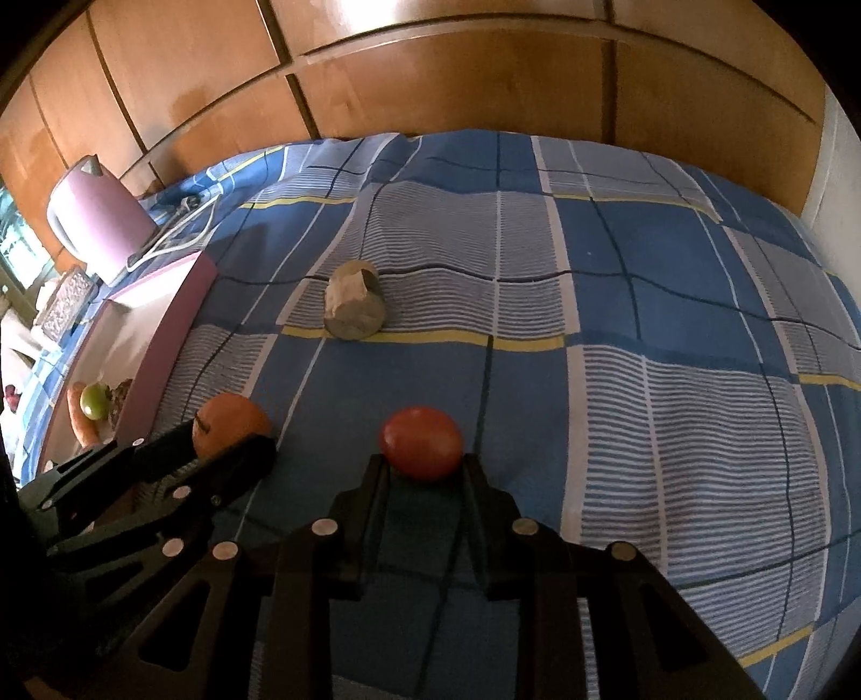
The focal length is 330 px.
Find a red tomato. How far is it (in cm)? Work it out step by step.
Pixel: (421, 442)
Endpoints: (380, 435), (464, 451)
Apparent size = sqrt((464 - 380)**2 + (451 - 435)**2) = 86 px
Physical size ~ 3.1 cm
Depth = focal length * physical size / apparent size = 330 * 3.1 / 86 = 11.9 cm
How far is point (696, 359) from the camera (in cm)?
12.8
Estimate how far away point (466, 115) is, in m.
0.310
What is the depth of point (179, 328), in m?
0.203
